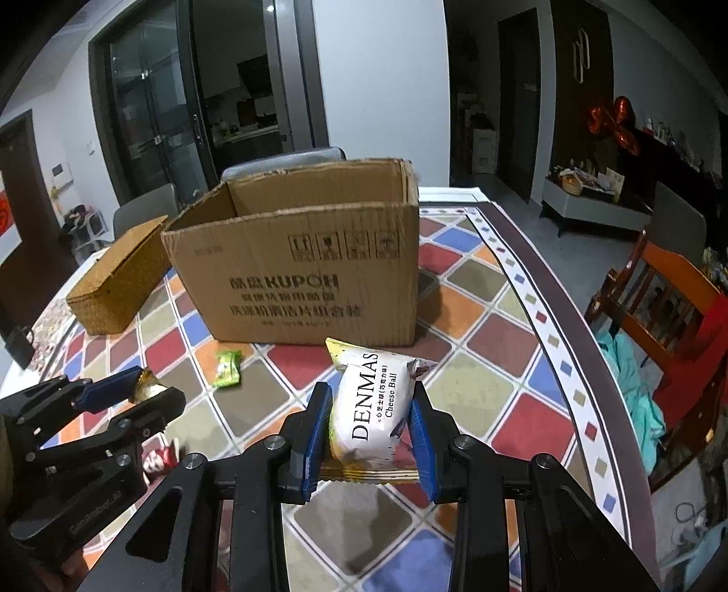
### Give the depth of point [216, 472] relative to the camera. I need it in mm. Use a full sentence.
From where the picture was taken, point [216, 472] is about 63 millimeters away.

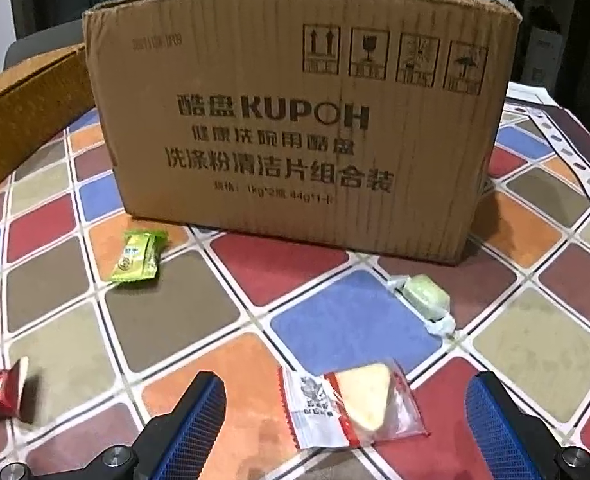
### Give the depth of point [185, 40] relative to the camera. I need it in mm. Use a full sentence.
From where the picture was taken, point [185, 40] is about 175 millimeters away.

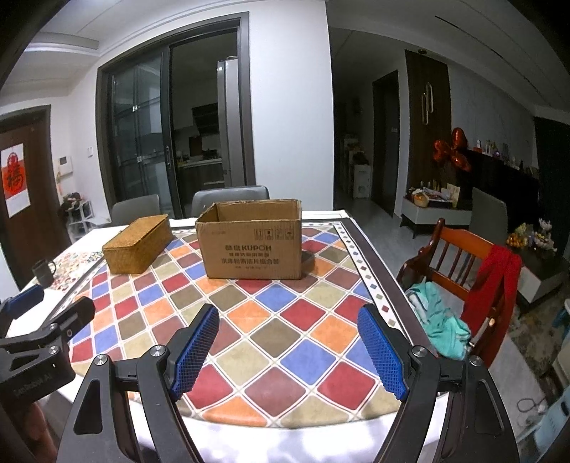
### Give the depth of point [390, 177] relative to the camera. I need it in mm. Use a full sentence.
From where the picture was taken, point [390, 177] is about 2832 millimeters away.

